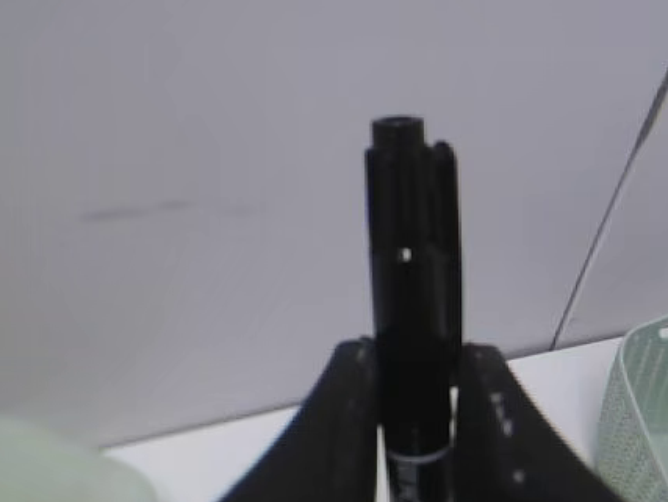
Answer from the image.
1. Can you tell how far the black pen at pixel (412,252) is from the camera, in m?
0.107 m
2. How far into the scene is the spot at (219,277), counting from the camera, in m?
0.384 m
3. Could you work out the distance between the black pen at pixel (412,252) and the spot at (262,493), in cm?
4.0 cm
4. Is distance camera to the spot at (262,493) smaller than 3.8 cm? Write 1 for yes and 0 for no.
0
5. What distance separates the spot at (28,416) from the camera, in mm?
412 mm
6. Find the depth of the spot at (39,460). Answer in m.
0.384 m
